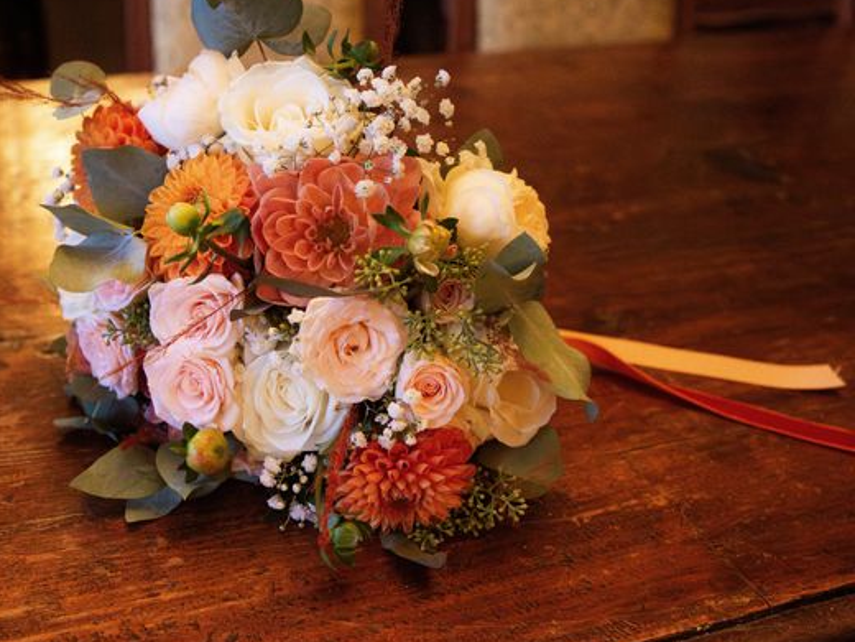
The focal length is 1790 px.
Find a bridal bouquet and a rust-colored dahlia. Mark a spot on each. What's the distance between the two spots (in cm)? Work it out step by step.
Bridal bouquet: at (305, 288), depth ~ 91.3 cm
Rust-colored dahlia: at (328, 218), depth ~ 91.9 cm
Gap across the image ~ 3.8 cm
Depth gap = 91.9 - 91.3 = 0.6 cm
Total distance = sqrt(gap across the image**2 + depth gap**2) = sqrt(3.8**2 + 0.6**2) = 3.8 cm
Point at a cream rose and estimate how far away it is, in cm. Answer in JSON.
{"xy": [484, 203], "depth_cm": 93.4}
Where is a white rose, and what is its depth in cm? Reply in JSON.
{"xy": [277, 106], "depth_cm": 95.9}
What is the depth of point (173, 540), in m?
0.959
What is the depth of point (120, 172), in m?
0.967
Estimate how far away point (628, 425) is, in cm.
108.1
